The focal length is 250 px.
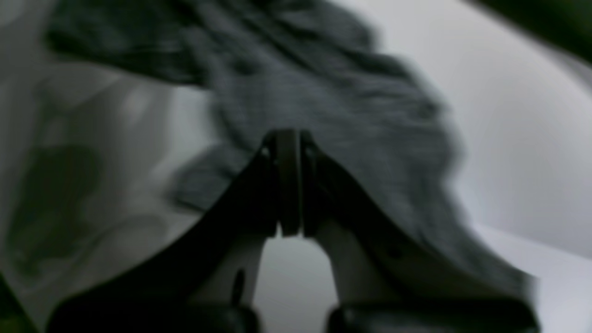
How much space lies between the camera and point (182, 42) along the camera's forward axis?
0.275 metres

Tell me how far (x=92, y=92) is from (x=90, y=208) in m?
0.115

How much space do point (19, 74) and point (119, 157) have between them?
0.138 meters

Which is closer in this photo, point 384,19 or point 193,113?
point 193,113

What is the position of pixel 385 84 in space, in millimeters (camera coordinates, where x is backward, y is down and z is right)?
(-293, -95, 103)

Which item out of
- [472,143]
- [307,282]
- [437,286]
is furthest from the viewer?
[472,143]

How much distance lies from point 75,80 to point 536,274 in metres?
0.473

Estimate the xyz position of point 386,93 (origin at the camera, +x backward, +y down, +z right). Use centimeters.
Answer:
(-28.8, -8.4, 10.2)

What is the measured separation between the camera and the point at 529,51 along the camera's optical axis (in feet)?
1.158

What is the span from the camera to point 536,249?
23.9 cm

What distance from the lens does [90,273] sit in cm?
18.7

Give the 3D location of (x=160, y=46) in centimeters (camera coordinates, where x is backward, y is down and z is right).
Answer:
(-27.0, -12.9, -14.6)

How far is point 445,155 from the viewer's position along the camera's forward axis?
26.7cm

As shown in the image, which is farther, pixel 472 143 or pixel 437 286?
pixel 472 143

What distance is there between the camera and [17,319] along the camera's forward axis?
17.2cm

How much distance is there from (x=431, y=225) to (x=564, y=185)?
0.174m

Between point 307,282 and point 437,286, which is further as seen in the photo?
point 307,282

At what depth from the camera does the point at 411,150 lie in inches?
10.40

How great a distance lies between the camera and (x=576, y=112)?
31.9 centimetres

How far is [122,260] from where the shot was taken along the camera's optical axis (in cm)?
19.3

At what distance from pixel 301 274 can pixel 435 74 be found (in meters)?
0.282

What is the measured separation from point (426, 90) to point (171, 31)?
0.979ft

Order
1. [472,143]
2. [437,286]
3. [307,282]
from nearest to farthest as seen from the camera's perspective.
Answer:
[437,286], [307,282], [472,143]
